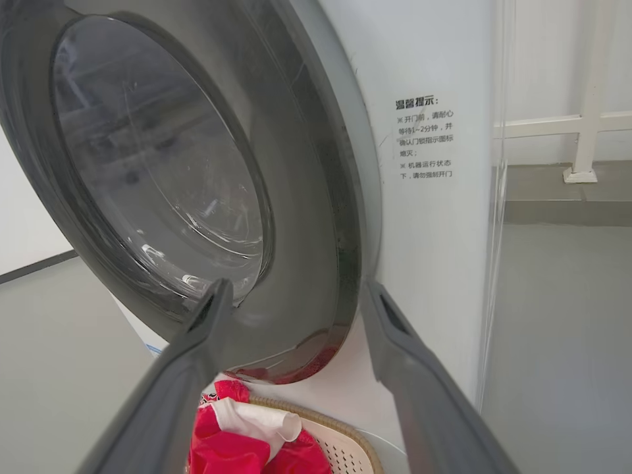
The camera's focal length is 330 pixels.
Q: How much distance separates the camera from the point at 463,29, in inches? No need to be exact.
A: Approx. 6 in
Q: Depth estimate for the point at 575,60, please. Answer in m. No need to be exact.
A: Approx. 0.88 m
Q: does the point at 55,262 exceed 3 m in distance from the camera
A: No
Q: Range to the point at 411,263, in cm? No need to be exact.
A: Approx. 24 cm
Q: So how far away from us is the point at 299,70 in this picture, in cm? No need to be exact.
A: Approx. 16 cm
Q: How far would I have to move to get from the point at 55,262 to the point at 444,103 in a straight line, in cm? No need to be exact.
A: Approx. 159 cm
